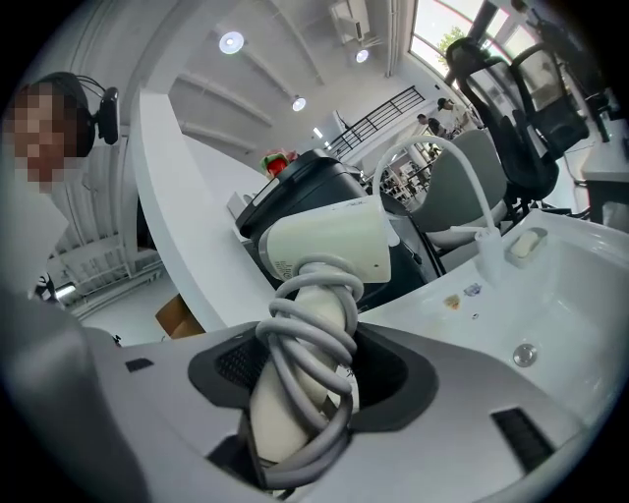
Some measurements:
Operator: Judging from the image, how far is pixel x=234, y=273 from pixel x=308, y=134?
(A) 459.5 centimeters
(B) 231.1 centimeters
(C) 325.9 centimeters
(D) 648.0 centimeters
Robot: D
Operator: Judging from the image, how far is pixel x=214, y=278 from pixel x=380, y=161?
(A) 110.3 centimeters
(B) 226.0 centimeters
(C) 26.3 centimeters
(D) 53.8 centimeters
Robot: D
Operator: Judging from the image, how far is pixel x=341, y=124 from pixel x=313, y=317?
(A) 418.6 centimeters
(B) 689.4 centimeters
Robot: B
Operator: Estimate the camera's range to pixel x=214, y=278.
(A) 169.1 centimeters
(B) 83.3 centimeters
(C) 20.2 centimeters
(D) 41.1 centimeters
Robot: D
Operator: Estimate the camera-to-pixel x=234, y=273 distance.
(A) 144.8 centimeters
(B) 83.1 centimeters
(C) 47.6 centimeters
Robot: C
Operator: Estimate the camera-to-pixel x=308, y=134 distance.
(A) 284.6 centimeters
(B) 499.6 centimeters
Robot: B
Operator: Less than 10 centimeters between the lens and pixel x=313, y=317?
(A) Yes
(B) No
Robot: A
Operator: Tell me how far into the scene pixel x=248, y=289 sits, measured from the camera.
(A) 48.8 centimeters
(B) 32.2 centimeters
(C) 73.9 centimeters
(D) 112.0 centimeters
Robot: A
